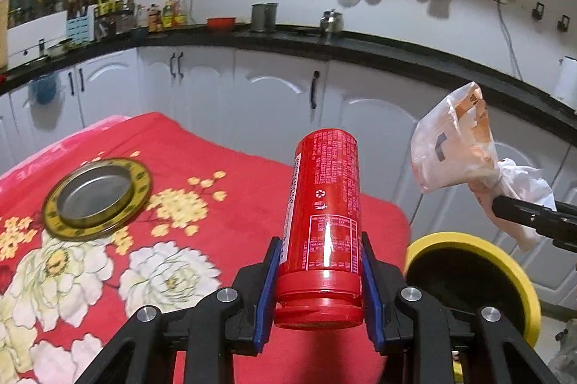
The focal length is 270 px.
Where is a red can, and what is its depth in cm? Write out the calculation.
Position in the image: (322, 218)
Edges: (283, 229), (361, 229)
Size in the image = 361 - 283 = 78 px
Actual size: about 3.1 cm
Depth = focal length * actual size / size in the image = 270 * 3.1 / 78 = 10.7 cm
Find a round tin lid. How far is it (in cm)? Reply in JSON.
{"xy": [96, 198], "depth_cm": 29.9}
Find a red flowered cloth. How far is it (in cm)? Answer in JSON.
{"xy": [97, 253], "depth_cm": 22.7}
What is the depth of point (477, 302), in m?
0.430
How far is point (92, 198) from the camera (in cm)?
29.7
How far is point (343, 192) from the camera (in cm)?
11.1
